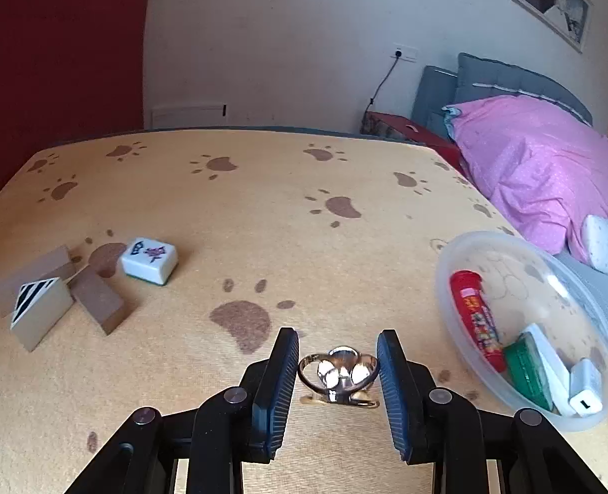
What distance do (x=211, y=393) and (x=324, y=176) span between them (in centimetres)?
29.1

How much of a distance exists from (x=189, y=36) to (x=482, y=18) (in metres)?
1.713

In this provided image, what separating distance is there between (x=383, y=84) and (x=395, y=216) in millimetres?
1533

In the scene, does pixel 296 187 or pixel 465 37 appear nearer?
pixel 296 187

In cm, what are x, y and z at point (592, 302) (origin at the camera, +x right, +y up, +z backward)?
(31.3, -5.9, -22.2)

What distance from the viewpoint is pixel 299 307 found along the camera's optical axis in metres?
0.223

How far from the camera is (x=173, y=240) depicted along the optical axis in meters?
0.258

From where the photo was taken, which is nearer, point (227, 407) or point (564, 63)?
point (227, 407)

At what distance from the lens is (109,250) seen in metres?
0.238

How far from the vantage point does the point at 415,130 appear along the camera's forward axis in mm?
1399

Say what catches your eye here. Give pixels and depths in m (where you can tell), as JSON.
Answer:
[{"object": "gold metal clip", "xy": [339, 376], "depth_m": 0.108}, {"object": "clear plastic bowl", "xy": [525, 333]}, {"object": "paw-print table", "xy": [245, 198], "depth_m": 0.321}, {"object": "mahjong tile", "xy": [150, 260], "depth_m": 0.212}]

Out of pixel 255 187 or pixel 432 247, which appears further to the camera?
pixel 255 187

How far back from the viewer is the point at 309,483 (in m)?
0.129

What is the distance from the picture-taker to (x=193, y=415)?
0.249ft

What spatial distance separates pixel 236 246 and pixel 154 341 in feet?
0.365

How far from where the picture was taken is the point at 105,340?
0.175 meters

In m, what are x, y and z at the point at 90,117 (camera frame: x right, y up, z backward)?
(-0.635, 0.379, -0.687)

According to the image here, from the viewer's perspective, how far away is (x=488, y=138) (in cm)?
119.2
